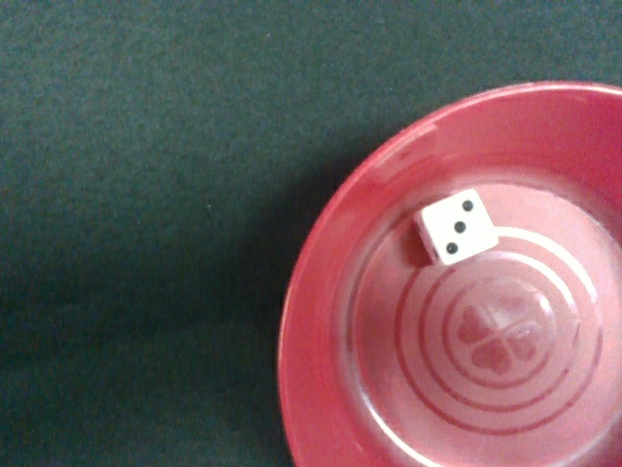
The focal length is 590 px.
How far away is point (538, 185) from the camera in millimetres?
167

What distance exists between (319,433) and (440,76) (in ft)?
0.339

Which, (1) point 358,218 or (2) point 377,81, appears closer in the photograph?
(1) point 358,218

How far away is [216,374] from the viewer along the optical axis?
0.563 feet

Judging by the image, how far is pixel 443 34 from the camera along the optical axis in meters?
0.170

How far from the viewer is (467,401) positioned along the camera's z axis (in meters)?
0.170

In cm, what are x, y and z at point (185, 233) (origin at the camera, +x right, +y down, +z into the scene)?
(-3.7, 0.0, 17.1)

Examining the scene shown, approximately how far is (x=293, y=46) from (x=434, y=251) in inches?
2.80

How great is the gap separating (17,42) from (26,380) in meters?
0.097

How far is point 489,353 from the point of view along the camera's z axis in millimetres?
170

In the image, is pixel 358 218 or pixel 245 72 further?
pixel 245 72

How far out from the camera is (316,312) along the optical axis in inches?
5.83

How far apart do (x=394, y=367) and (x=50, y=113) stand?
0.123m

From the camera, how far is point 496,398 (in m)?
0.170

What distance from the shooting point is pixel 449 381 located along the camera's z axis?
17.0 centimetres

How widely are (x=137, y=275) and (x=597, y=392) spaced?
136 mm

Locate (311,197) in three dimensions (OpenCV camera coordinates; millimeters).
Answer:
(0, -11, 171)

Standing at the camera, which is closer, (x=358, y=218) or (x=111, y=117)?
(x=358, y=218)

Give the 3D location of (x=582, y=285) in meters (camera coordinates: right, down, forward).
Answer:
(0.077, 0.015, 0.170)

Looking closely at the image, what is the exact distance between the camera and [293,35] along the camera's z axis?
0.559ft

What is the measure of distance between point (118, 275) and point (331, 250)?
0.068 m
